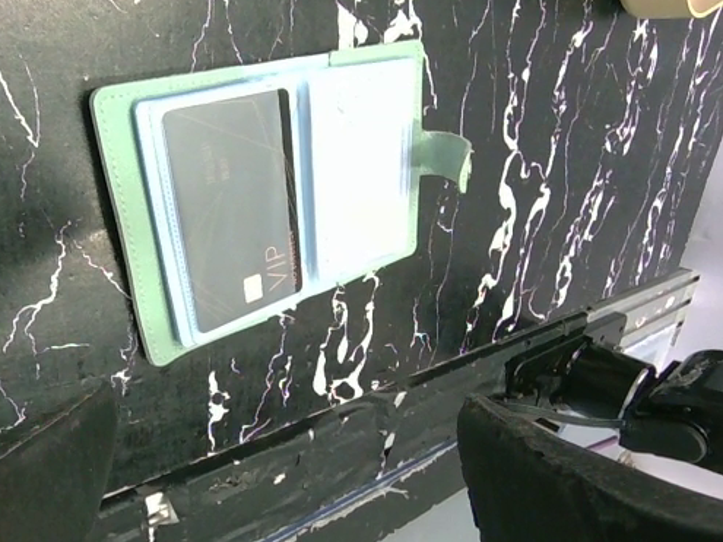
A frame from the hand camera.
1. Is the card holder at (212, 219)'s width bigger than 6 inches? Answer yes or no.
No.
